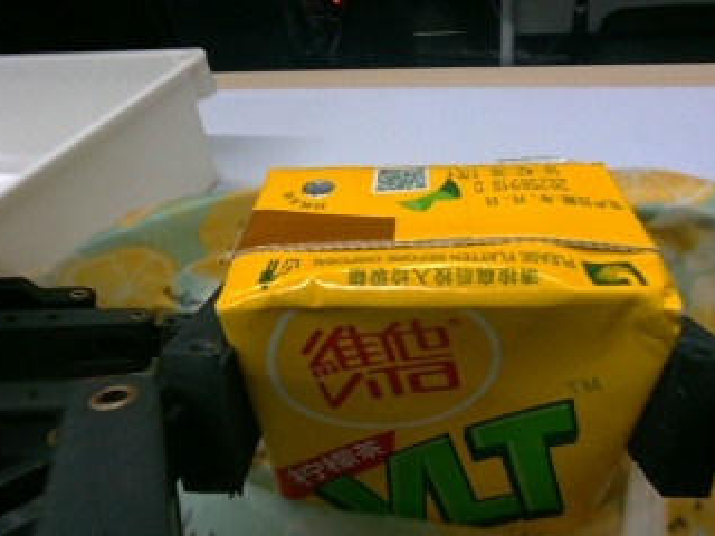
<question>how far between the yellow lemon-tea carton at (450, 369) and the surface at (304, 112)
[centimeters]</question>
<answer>Best guess: 36 centimeters.</answer>
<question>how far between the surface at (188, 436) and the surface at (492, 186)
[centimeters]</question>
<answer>Best guess: 6 centimeters.</answer>
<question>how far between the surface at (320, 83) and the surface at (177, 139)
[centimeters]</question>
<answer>Best guess: 19 centimeters.</answer>
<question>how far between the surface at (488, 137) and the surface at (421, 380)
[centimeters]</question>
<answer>Best guess: 28 centimeters.</answer>
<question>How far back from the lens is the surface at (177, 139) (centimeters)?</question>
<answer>The surface at (177, 139) sits about 29 centimeters away.</answer>
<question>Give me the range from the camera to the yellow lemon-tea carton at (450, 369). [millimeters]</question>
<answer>About 70 millimeters.</answer>
